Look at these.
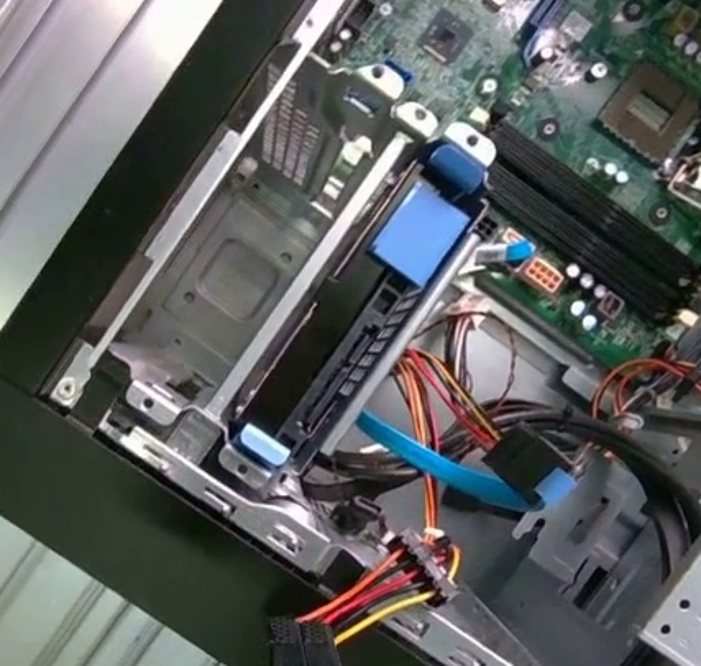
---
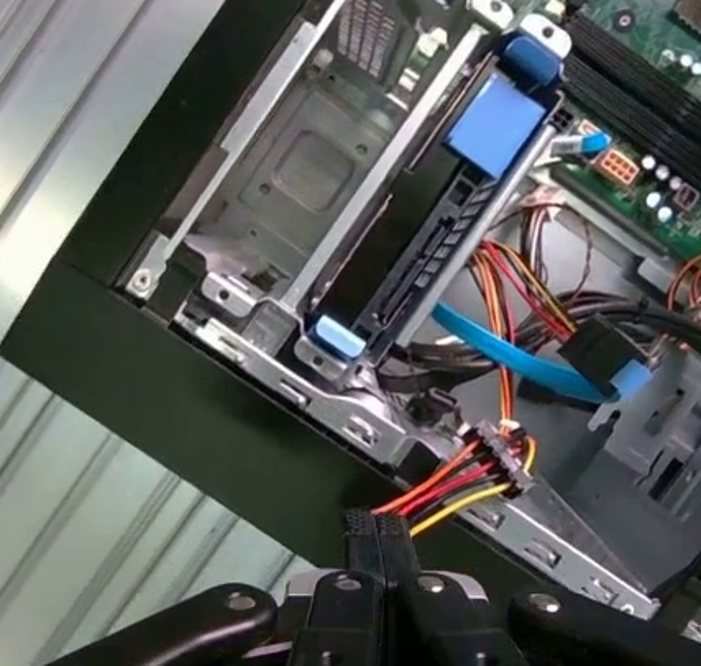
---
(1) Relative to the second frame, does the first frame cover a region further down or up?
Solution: up
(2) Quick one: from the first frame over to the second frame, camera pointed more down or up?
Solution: down
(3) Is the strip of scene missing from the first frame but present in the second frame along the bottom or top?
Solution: bottom
